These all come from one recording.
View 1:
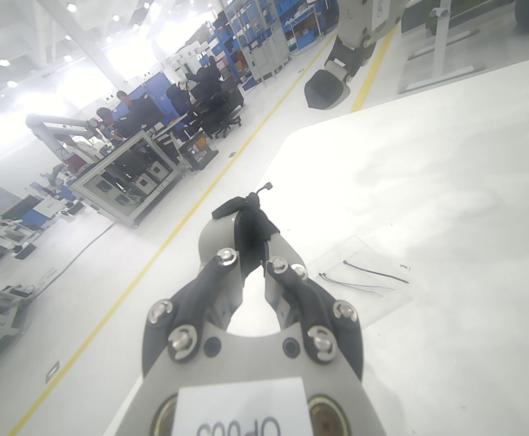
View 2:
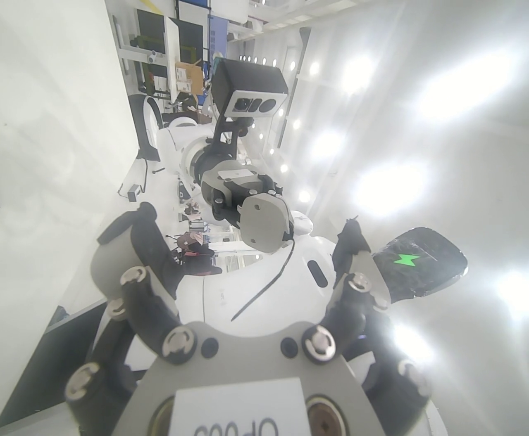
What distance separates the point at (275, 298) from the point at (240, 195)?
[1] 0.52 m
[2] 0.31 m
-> 2
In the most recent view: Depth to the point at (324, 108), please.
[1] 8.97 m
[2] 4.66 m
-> 2
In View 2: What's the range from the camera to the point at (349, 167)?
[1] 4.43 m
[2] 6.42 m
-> 1
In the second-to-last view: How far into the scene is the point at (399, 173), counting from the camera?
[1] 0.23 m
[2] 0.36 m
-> 2
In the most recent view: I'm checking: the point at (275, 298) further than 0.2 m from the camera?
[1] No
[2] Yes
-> 2
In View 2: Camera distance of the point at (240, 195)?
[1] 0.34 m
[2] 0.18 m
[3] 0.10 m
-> 2
